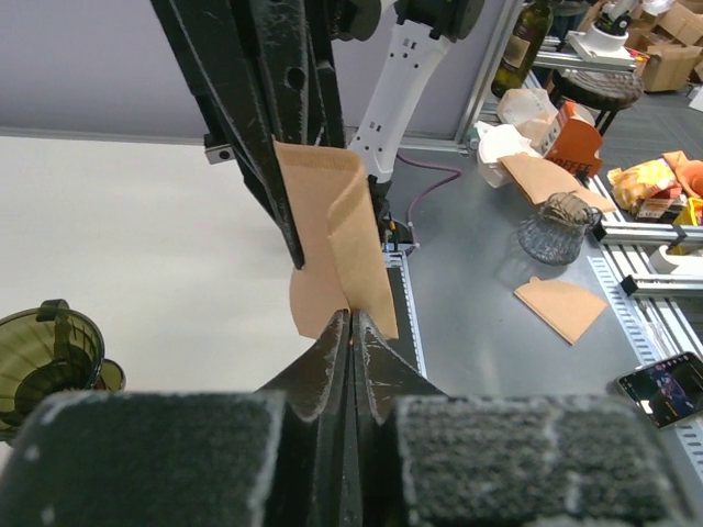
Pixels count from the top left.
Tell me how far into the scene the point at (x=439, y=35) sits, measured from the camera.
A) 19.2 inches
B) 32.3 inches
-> A
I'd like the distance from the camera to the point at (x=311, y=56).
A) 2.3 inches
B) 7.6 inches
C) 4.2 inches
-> B
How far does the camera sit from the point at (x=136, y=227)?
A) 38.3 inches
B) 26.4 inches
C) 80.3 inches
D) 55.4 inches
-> B
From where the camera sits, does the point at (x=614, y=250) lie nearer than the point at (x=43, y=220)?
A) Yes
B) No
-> B
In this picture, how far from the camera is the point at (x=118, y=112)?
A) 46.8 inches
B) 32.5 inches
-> B
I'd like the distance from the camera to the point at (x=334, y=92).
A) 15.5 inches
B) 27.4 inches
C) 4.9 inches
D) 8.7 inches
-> D
